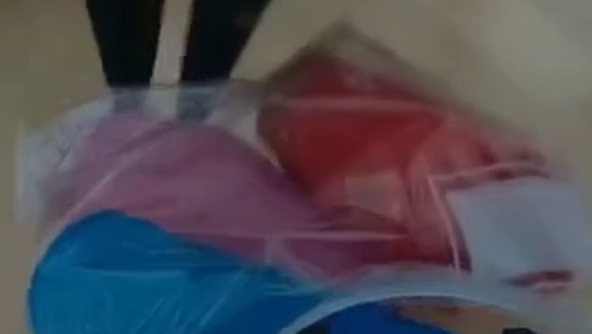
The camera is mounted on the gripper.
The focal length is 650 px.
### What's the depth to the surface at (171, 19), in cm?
34.0 cm

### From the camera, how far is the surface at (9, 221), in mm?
238 mm

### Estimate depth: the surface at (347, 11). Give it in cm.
33.4 cm

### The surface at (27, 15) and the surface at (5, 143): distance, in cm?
11.2 cm

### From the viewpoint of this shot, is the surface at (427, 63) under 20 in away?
yes

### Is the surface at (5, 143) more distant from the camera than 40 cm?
no

